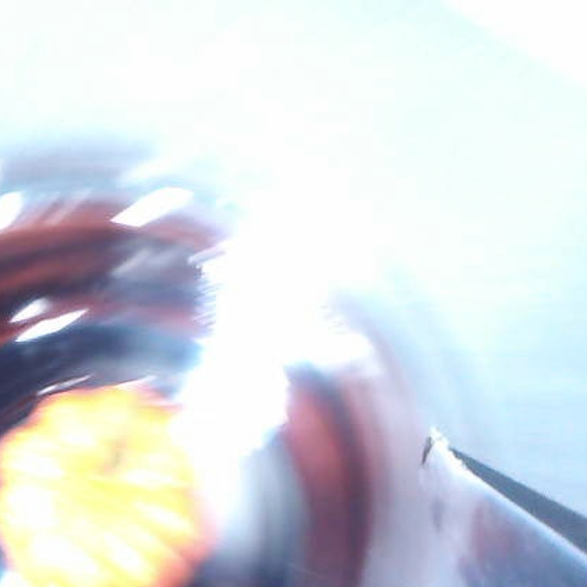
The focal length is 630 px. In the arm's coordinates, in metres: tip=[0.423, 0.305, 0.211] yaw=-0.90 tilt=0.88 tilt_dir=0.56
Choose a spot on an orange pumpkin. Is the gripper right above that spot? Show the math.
Orange pumpkin: pixel (98, 504)
Going straight down, the gripper lands at: (166, 536)
Gap right in the picture ≈ -0.023 m
Gap up in the picture ≈ 0.009 m
Picture right, in the arm's axes = (cos(yaw), sin(yaw)) = (cos(-0.90), sin(-0.90)) = (0.622, -0.783)
Picture up, in the arm's axes = (-sin(yaw), cos(yaw)) = (0.783, 0.622)
Move = gap right × picture right + gap up × picture up = -0.023 × (0.622, -0.783) + 0.009 × (0.783, 0.622) = (-0.007, 0.024) m
Target = tip + move = (0.423, 0.305) + (-0.007, 0.024) = (0.416, 0.329) m
Length of the move = √((-0.007)² + 0.024²) = 0.025 m
Lined up (within 0.02 m)? 0.025 ≥ 0.02, so no
